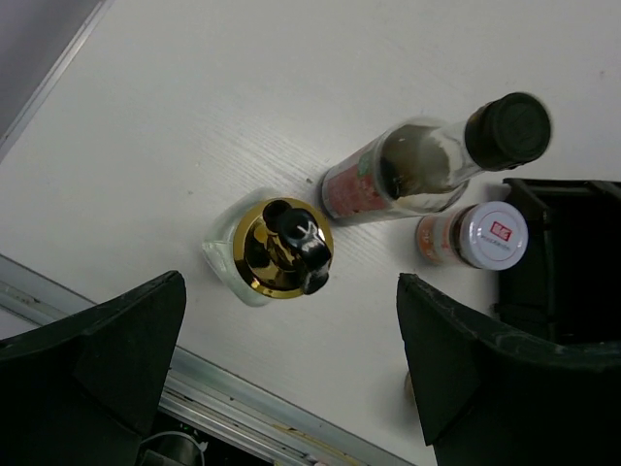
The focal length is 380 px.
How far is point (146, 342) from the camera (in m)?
0.113
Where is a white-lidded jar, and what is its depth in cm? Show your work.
Pixel: (483, 235)
Edges: (416, 235), (527, 235)
Size in pixels = 527 - 416 = 111 px
True size ≈ 10.6 cm
Distance from the camera = focal length * true size / size in pixels = 380 * 10.6 / 111 = 36.3 cm
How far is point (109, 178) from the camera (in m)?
0.359
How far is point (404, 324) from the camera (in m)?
0.138
